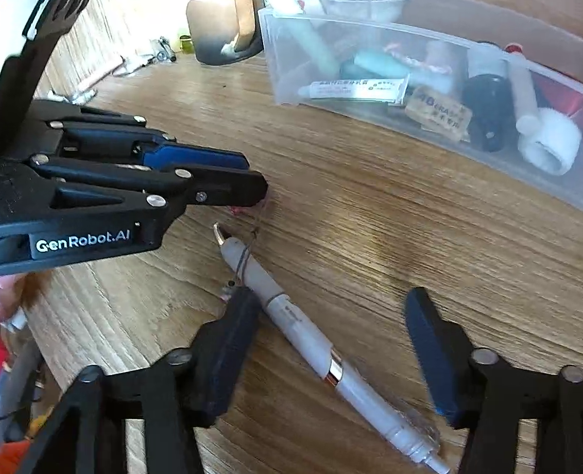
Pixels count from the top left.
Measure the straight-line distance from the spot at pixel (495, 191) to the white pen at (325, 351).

0.131 m

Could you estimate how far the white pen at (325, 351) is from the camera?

0.107 m

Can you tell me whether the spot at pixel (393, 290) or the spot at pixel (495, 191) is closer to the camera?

the spot at pixel (393, 290)

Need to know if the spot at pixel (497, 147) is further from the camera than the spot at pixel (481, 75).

yes

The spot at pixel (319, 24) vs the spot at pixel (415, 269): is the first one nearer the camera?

no

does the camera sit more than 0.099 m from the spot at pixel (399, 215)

yes

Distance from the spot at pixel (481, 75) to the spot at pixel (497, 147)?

0.046 m

